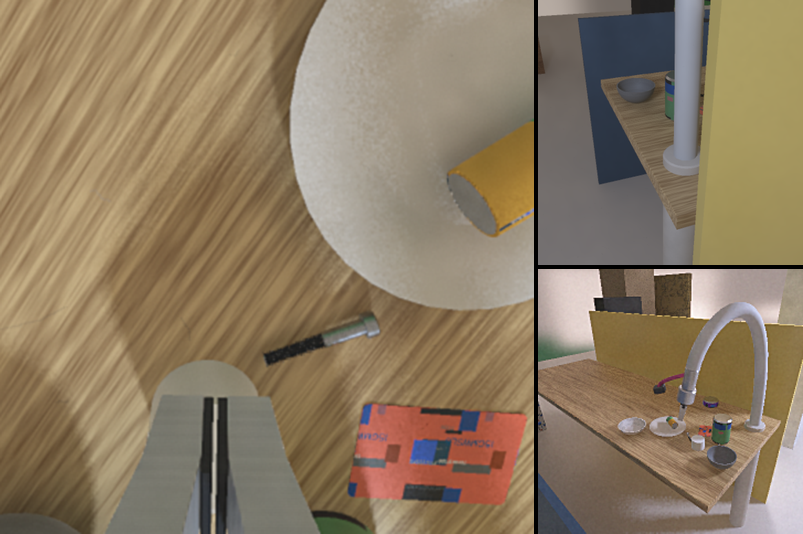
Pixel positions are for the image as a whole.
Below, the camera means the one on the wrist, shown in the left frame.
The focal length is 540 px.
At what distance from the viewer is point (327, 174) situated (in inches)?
8.94

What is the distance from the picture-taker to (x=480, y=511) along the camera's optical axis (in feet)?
0.998

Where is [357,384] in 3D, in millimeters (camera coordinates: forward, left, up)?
(272, -43, -57)

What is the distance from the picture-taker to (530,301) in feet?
0.890

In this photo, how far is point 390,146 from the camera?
9.29 inches

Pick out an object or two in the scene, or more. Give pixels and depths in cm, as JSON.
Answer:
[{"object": "plate", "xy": [466, 78], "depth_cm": 23.2}, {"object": "card", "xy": [435, 454], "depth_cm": 28.9}, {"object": "bolt", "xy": [327, 338], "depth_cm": 25.2}]

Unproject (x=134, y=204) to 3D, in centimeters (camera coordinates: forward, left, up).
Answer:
(23.2, 5.9, 2.8)

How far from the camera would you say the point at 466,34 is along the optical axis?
0.743ft

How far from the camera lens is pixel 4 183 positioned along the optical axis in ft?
0.727

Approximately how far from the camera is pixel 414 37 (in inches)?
8.82

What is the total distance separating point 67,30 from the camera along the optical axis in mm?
208
